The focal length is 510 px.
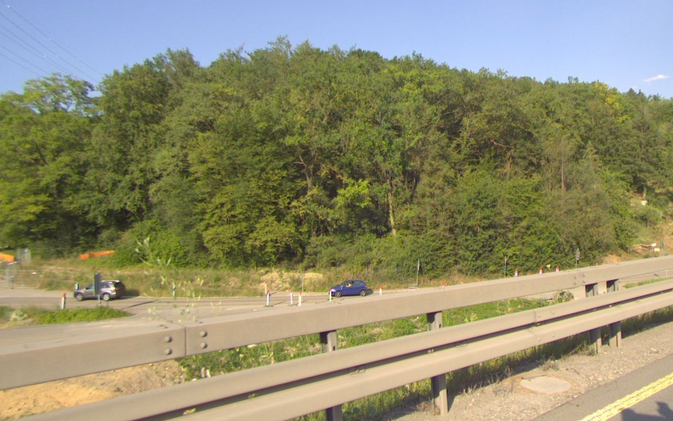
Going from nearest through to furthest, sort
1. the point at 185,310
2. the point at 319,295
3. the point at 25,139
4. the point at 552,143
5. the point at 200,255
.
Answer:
the point at 185,310, the point at 319,295, the point at 200,255, the point at 25,139, the point at 552,143

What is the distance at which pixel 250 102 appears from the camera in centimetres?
6298

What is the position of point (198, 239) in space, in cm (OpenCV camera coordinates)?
(-1501, 309, 5820)

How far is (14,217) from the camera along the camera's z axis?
7890 centimetres

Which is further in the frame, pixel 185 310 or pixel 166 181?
pixel 166 181

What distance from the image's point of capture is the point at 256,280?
56.3 metres

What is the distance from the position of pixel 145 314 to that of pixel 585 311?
35.6 metres

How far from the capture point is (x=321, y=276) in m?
56.2

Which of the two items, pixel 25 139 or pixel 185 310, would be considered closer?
pixel 185 310

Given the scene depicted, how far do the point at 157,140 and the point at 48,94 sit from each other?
75.6 feet

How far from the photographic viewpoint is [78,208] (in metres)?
71.0

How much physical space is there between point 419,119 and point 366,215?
22123mm

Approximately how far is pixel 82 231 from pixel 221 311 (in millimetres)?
43376

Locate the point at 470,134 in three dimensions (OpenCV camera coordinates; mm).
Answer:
(19791, -10728, 73240)

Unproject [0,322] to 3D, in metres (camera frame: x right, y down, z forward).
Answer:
(-26.28, 8.53, 43.49)

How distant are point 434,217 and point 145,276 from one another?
32.9 m

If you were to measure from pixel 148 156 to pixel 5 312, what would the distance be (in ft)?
93.8

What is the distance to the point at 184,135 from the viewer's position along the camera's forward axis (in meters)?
61.2

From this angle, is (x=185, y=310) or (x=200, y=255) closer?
(x=185, y=310)

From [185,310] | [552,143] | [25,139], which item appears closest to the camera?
[185,310]

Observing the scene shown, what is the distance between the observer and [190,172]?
216ft

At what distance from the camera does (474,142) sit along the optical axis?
2798 inches

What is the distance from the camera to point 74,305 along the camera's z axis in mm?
48141
